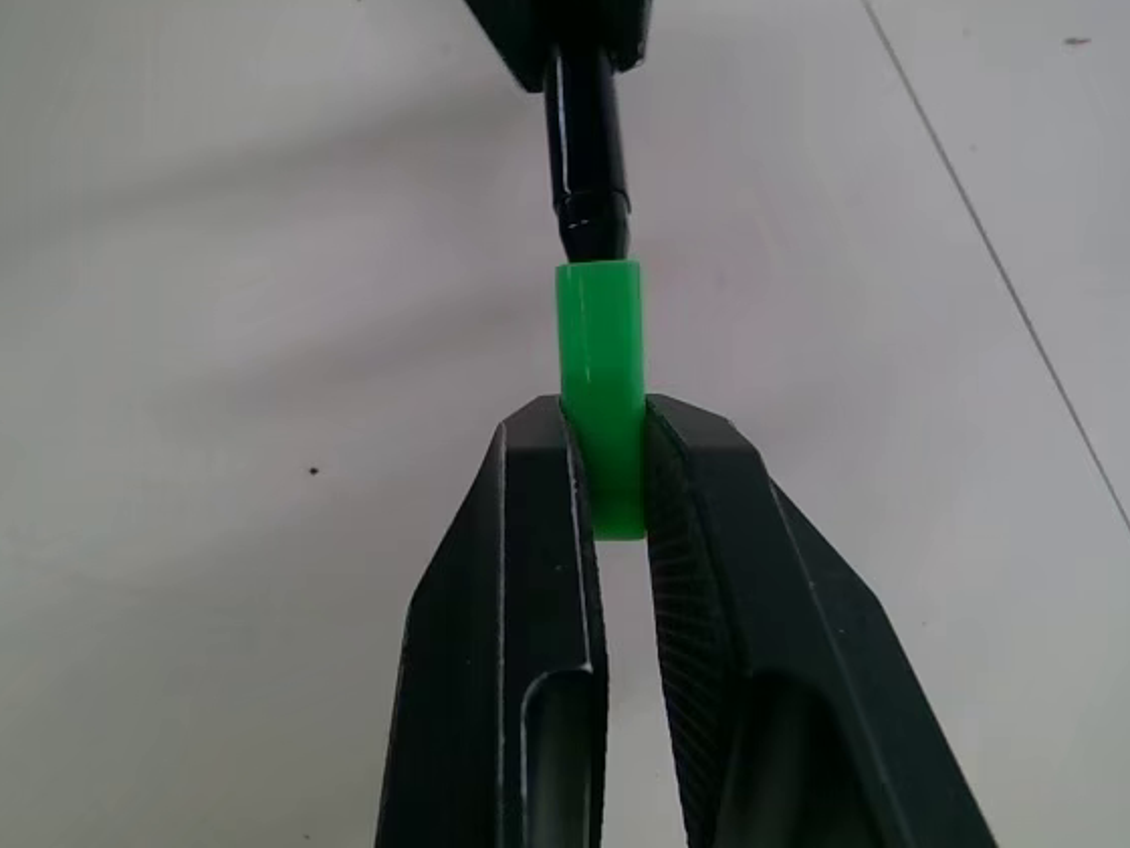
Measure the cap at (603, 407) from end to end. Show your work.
True span ≈ 3.4 cm
Endpoints: (598, 262), (609, 540)
Span in the image = √((609 - 598)² + (540 - 262)²) = 278 px
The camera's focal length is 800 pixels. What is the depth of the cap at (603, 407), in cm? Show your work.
Depth = focal length · true span / span in the image = 800 · 3.4 / 278 = 9.8 cm
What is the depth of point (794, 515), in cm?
7.0
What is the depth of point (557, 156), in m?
0.11
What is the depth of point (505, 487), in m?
0.07
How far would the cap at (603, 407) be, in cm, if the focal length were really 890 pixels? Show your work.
Depth = focal length · true span / span in the image = 890 · 3.4 / 278 = 10.9 cm
